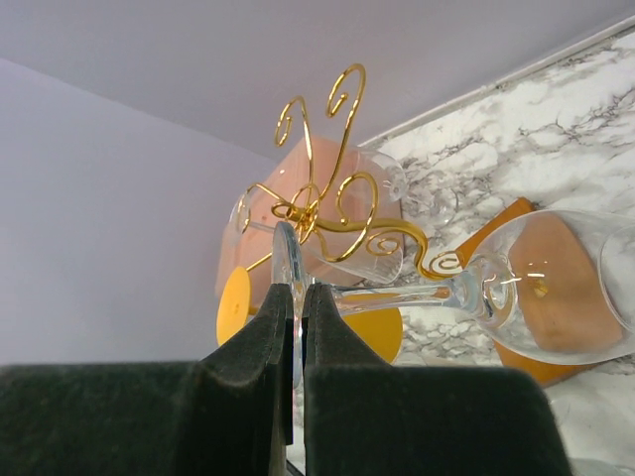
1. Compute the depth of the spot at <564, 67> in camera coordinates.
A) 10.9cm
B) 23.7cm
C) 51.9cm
C)
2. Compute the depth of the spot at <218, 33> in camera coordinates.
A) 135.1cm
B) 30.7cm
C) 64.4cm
C)
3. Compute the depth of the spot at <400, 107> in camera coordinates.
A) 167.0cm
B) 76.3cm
B)
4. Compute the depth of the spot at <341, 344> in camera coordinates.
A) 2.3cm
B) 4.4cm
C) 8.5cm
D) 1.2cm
C)
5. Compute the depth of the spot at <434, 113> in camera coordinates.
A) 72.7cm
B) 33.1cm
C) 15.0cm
A)
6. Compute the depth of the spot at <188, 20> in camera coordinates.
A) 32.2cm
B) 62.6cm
B)
